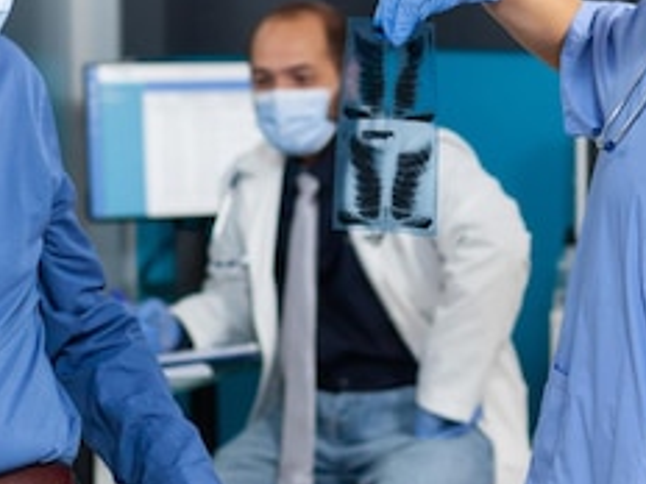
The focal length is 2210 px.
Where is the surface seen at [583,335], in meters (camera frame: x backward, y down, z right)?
(-2.07, 0.09, 0.24)

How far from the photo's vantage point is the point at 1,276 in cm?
210

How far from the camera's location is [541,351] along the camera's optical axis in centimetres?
450

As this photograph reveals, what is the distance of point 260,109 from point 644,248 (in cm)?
157

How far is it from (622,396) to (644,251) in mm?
135

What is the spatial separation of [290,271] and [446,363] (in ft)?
0.98

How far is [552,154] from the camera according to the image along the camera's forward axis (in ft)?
14.4

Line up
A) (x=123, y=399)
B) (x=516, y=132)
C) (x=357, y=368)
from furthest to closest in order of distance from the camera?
(x=516, y=132)
(x=357, y=368)
(x=123, y=399)

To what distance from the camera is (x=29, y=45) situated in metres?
4.20

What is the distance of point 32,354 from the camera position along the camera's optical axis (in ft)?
7.01

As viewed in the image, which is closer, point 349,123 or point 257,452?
point 349,123

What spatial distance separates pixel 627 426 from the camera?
2.01 metres

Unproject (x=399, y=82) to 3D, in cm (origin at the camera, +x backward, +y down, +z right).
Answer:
(-240, -17, 8)

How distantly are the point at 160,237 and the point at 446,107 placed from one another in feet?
2.09

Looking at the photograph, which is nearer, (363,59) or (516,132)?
(363,59)

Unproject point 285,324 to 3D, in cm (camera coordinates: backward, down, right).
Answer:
(-351, 13, -6)

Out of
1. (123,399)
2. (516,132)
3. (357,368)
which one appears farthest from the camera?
(516,132)

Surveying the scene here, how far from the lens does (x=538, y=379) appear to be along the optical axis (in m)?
4.48

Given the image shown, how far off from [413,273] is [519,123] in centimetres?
100

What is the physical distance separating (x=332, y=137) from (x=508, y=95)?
0.99m

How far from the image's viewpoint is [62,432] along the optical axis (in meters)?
2.13

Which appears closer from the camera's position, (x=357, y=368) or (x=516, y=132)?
(x=357, y=368)

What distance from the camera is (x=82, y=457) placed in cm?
399
